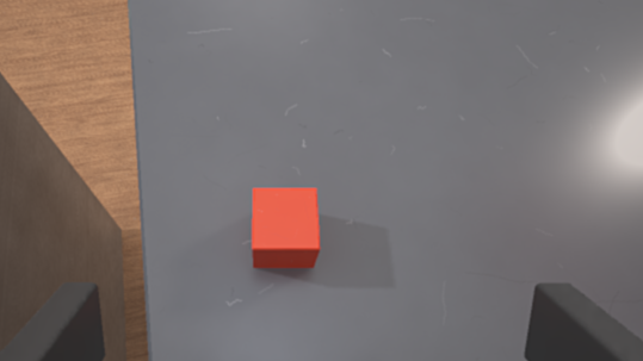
From the hand's current position, point (x=489, y=66) is to the right.
Looking through the wrist camera, the vertical separation between the gripper's forward line and point (x=489, y=66) is 0.05 meters up.
With respect to the fingers, point (x=389, y=274) is located on the right.
